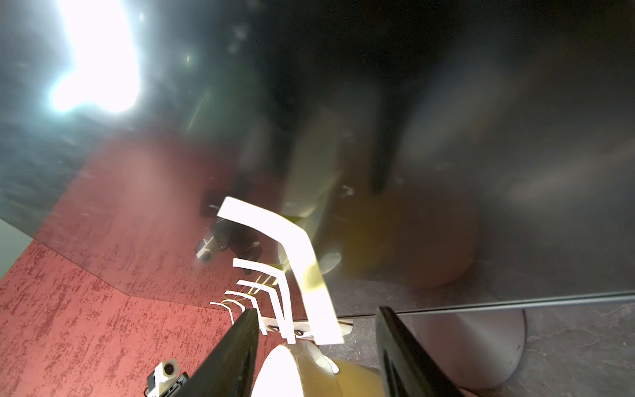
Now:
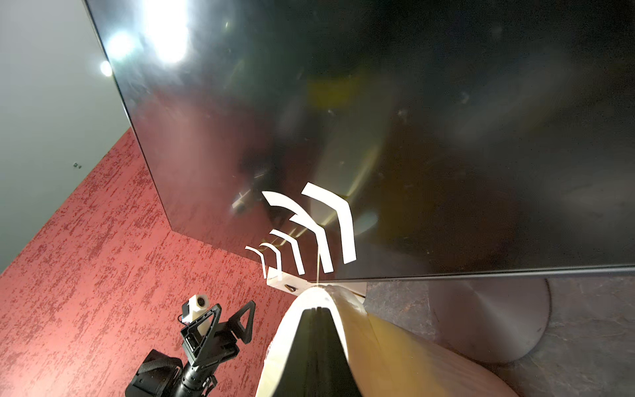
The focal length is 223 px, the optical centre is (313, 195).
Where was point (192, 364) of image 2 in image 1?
out of view
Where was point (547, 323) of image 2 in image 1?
[525, 338]
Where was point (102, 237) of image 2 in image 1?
[52, 309]
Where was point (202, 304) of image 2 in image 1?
[171, 371]
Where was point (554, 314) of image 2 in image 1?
[530, 327]
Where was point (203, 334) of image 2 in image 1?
out of view
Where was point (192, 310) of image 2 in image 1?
[158, 382]
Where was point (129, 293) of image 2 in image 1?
[89, 370]
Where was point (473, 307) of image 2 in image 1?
[454, 327]
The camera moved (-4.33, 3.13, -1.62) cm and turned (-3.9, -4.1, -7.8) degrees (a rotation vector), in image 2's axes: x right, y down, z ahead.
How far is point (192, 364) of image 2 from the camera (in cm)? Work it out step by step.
Match in image 1: out of view, so can't triangulate
Estimated depth ≈ 38.9 cm
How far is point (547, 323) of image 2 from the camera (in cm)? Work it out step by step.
Match in image 1: (525, 338)
Lens distortion: small, but non-square pixels can throw off triangulation
Estimated depth ≈ 30.3 cm
